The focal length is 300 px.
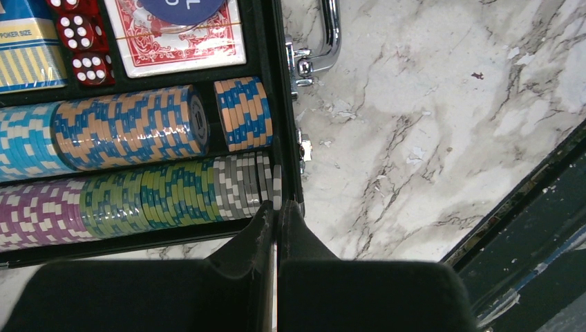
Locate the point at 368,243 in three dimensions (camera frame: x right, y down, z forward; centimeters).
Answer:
(6.0, 6.1, 24.7)

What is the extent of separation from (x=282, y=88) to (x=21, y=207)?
0.158 m

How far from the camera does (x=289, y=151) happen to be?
0.569ft

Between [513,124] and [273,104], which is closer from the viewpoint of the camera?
[273,104]

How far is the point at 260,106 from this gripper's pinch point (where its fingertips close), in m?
0.052

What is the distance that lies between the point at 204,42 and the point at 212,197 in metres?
0.083

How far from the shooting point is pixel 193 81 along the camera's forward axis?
0.539 ft

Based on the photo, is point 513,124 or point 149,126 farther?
point 513,124

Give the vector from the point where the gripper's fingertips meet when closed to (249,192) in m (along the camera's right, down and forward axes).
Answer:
(-0.019, -0.006, 0.019)

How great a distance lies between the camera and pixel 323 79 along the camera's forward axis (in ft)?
0.641

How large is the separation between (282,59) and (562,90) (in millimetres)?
206

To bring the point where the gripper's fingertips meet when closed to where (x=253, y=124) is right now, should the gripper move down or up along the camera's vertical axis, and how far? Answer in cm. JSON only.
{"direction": "up", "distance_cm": 4.2}

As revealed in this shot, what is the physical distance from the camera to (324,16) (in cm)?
17.7

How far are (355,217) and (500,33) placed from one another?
160 millimetres

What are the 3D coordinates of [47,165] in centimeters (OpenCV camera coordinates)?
(-13.0, -0.2, 15.4)

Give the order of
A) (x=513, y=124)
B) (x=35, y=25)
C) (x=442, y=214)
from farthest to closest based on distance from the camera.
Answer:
(x=442, y=214)
(x=513, y=124)
(x=35, y=25)

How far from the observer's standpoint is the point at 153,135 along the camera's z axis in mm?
151

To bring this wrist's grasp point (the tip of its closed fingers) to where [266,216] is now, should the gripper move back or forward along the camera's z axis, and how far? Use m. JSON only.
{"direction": "back", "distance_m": 0.031}

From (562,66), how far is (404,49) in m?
0.115

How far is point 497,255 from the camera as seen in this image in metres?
0.264

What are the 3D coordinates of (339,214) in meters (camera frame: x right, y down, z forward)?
(0.034, 0.035, 0.234)

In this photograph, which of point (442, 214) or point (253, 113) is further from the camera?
point (442, 214)

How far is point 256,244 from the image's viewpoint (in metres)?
0.089

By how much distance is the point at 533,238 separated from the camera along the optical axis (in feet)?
0.856

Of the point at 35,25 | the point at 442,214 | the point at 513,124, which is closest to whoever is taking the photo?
the point at 35,25

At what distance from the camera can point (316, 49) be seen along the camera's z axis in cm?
18.7

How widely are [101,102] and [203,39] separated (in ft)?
0.204
